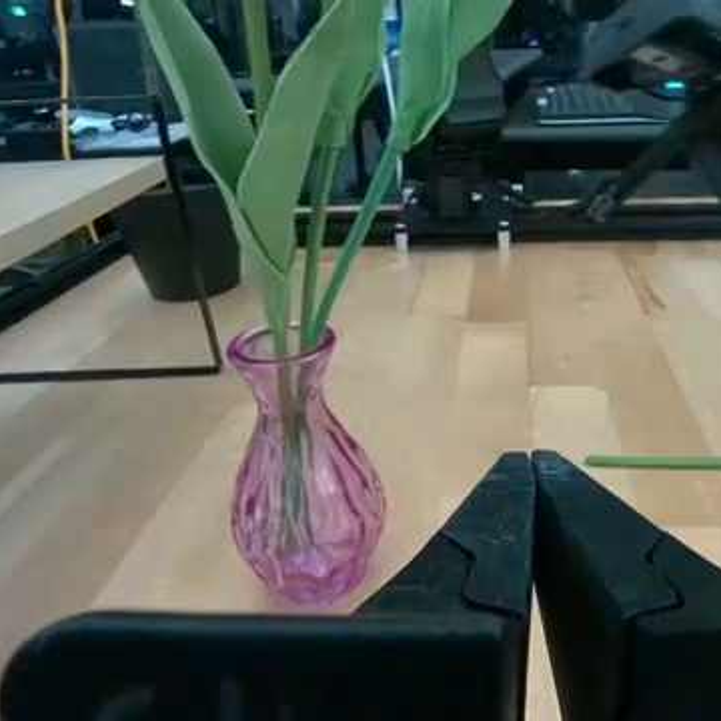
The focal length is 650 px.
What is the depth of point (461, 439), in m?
0.369
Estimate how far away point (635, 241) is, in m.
0.682
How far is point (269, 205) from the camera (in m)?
0.166
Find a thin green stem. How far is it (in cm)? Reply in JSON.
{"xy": [313, 337], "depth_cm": 20.9}
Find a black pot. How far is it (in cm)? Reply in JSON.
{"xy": [149, 223], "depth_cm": 53.6}
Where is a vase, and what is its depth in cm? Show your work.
Position in the image: (309, 501)
Endpoints: (242, 467), (372, 464)
Span in the image = √((372 − 242)² + (467 − 464)²) = 130 px
Real span ≈ 4.7 cm
Depth = focal length × real span / span in the image = 650 × 4.7 / 130 = 23.5 cm
